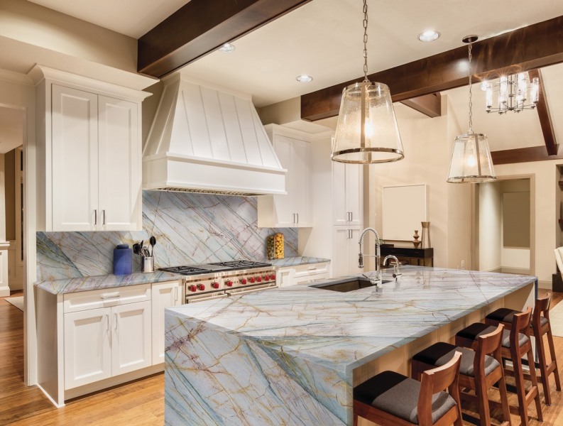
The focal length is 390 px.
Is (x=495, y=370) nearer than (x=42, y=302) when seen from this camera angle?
Yes

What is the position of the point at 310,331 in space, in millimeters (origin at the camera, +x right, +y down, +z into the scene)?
(134, 549, 1794)

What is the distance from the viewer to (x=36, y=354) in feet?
10.9

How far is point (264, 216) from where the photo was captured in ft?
16.2

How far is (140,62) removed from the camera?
3242 mm

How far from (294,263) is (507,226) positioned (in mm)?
8810

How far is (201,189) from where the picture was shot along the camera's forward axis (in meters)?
3.84

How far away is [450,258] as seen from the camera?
24.3 feet

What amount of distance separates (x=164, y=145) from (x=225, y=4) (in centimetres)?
153

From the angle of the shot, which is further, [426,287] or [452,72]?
[452,72]

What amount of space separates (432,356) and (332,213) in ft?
9.87

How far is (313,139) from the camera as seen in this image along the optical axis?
17.6ft

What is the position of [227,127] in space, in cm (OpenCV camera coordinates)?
(-58, -92, 416)

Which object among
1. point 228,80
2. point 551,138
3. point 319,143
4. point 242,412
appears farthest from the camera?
point 551,138

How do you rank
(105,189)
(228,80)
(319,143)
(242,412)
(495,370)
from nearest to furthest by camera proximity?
(242,412), (495,370), (105,189), (228,80), (319,143)

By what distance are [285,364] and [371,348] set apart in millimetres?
357

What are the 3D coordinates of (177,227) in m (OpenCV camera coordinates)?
(-1.12, 0.16, 4.19)

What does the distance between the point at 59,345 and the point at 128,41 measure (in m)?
2.47

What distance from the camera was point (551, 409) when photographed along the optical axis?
2852 millimetres

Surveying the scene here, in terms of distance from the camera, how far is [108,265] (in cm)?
368

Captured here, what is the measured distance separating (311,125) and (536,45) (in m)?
2.48

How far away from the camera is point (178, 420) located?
2.20 metres

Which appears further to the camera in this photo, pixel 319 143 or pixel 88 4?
pixel 319 143
